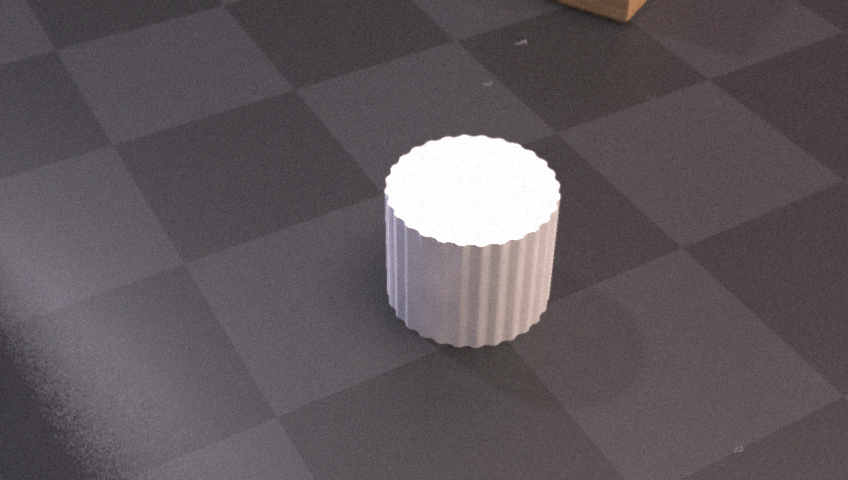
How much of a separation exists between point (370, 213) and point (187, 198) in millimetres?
42

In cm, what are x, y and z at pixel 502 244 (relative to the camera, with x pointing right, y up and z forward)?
(1.4, -0.1, 21.0)

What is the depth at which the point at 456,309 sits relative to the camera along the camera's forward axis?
0.220 m

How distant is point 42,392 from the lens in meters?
0.218

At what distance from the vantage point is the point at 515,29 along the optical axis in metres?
0.316

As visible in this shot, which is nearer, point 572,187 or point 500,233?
point 500,233

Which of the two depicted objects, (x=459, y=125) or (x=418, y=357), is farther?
(x=459, y=125)

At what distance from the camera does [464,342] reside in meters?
0.227

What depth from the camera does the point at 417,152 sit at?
0.230 meters

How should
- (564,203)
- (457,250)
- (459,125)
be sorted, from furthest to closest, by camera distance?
(459,125), (564,203), (457,250)

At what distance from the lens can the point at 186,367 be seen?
223mm

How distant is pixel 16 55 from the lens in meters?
0.305

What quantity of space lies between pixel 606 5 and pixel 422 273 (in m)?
0.132

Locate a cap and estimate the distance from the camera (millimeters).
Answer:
(470, 239), 210 millimeters

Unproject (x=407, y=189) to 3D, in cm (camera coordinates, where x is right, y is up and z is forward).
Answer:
(-0.3, 1.0, 22.1)

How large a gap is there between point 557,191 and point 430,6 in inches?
4.76

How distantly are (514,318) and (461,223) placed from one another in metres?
0.024

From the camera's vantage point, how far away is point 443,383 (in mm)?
220
